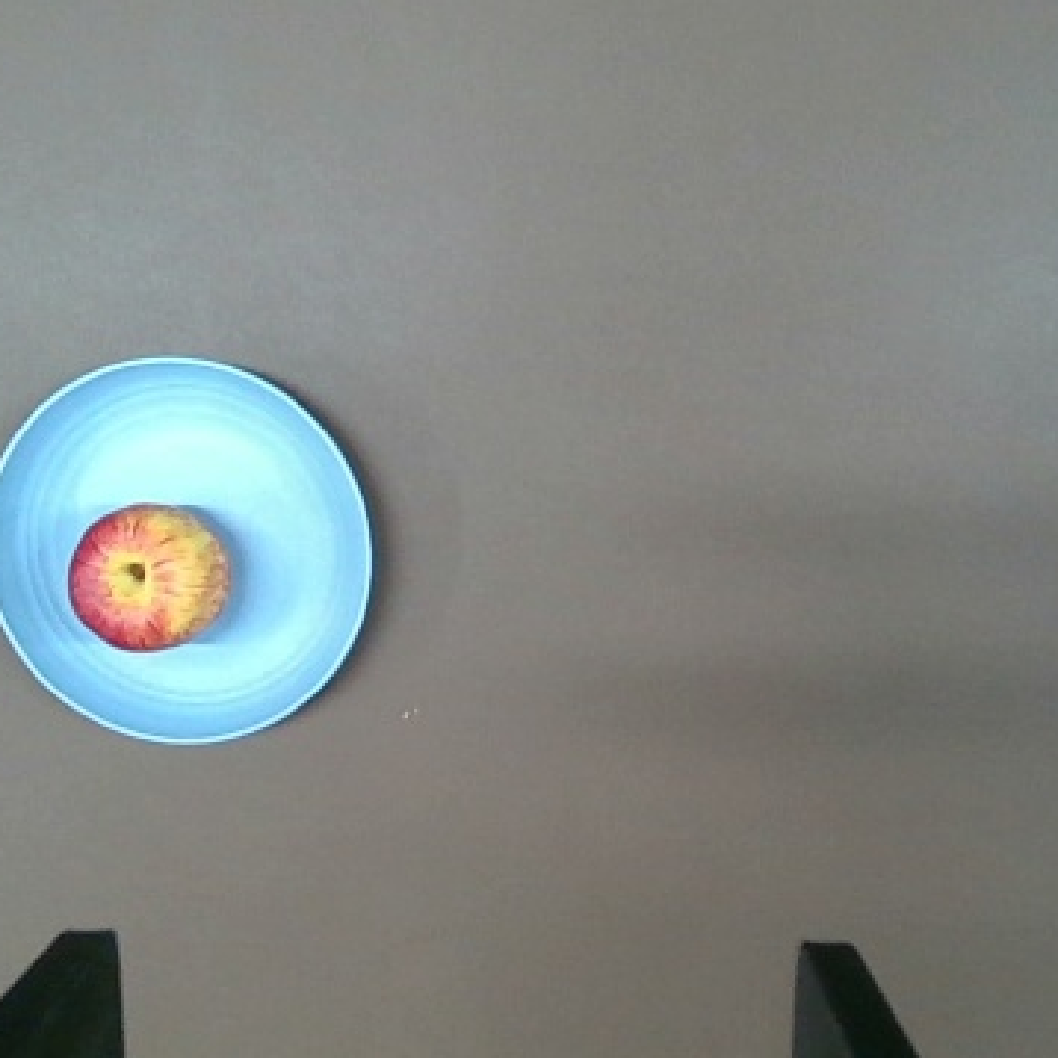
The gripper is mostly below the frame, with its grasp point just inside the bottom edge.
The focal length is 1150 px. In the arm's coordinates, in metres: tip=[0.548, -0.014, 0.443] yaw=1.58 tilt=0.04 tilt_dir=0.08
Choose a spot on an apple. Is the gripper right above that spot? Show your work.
Apple: pixel (146, 562)
Where the gripper would land: (511, 586)
Error right in the picture: about -0.173 m
Error up in the picture: about 0.024 m
Picture right, in the arm's axes = (cos(yaw), sin(yaw)) = (cos(1.58), sin(1.58)) = (-0.009, 1.000)
Picture up, in the arm's axes = (-sin(yaw), cos(yaw)) = (-1.000, -0.009)
Move = error right * picture right + error up * picture up = -0.173 * (-0.009, 1.000) + 0.024 * (-1.000, -0.009) = (-0.022, -0.173) m
New position = tip + move = (0.548, -0.014) + (-0.022, -0.173) = (0.526, -0.187) m
Distance to move = sqrt((-0.022)^2 + (-0.173)^2) = 0.174 m
Lined up (within 0.02 m)? 0.174 >= 0.02, so no
